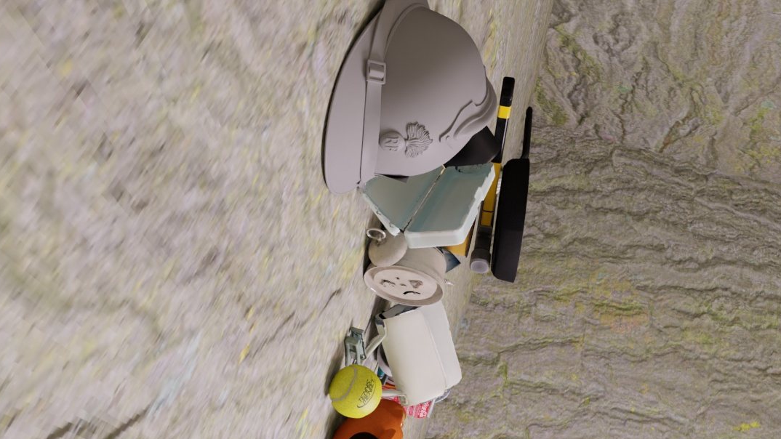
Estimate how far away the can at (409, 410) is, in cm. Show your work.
Edge pixels: (382, 387), (431, 412)
Physical size parallel to the image plane ≈ 10.0 cm
Size in the image = sqrt((431 - 382)^2 + (412 - 387)^2) = 55 px
Focal length ≈ 670 px
Distance from the camera = focal length * physical size / size in the image = 670 * 10.0 / 55 = 121.8 cm
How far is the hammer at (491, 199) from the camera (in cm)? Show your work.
Edge pixels: (505, 77), (479, 274)
Physical size parallel to the image plane ≈ 31.5 cm
Size in the image = sqrt((505 - 479)^2 + (274 - 77)^2) = 199 px
Distance from the camera = focal length * physical size / size in the image = 670 * 31.5 / 199 = 106.1 cm
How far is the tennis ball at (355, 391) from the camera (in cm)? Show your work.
Edge pixels: (328, 391), (382, 391)
Physical size parallel to the image plane ≈ 6.8 cm
Size in the image = 382 - 328 = 54 px
Distance from the camera = focal length * physical size / size in the image = 670 * 6.8 / 54 = 84.4 cm
